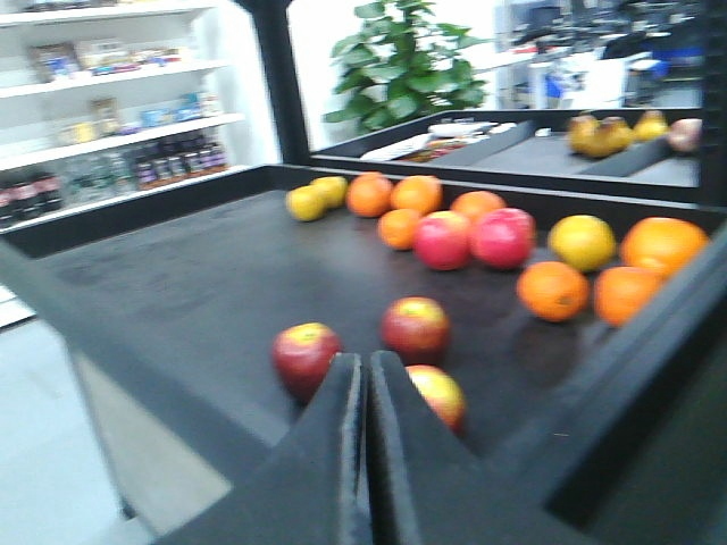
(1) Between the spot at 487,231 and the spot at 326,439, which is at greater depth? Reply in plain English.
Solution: Farther: the spot at 487,231
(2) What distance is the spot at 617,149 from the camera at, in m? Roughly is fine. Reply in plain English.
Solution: It's 1.4 metres away.
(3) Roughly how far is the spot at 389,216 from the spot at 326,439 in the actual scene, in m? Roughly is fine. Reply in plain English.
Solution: I'd say 0.9 metres.
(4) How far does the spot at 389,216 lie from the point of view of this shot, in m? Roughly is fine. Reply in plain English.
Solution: Estimated at 1.0 metres.
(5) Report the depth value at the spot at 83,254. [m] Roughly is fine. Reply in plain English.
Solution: The camera is 1.2 metres from the spot at 83,254.
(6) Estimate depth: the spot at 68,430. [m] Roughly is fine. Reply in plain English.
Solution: About 1.8 metres from the camera.
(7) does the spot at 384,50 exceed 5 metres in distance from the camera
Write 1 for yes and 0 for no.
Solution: 0
